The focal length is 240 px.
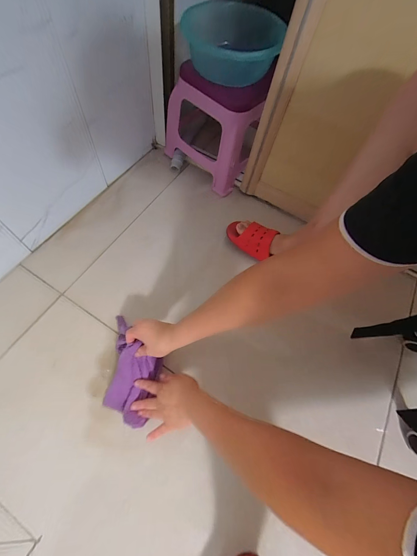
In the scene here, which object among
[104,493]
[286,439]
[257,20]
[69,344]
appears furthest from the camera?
[257,20]

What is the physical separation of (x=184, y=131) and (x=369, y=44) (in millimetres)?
569

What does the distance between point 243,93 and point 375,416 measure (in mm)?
871

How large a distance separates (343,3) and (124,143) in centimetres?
70.3

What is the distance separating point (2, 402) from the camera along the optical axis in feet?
1.608

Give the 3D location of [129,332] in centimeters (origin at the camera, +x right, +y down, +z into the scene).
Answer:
(-16.6, 11.2, 49.9)

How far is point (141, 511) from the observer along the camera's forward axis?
0.453m

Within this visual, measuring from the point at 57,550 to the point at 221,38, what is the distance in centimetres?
132.0

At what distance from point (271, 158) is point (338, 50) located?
258 millimetres

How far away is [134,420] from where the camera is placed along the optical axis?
501 mm

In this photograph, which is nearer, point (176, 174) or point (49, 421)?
point (49, 421)

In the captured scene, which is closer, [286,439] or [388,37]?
[286,439]

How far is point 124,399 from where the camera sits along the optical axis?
51.2 cm

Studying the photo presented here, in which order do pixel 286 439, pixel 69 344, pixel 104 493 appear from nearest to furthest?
pixel 286 439, pixel 104 493, pixel 69 344

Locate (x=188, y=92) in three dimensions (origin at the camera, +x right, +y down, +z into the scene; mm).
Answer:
(-58, -521, 656)

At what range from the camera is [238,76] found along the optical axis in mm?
600

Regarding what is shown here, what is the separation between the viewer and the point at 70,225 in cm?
71.8

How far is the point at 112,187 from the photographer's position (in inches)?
31.28

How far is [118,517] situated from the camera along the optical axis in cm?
44.6

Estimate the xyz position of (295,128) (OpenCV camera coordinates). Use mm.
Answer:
(223, -389, 627)

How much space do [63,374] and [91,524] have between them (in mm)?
272

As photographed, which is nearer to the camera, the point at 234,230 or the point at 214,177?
the point at 234,230

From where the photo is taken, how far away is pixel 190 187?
2.802 ft
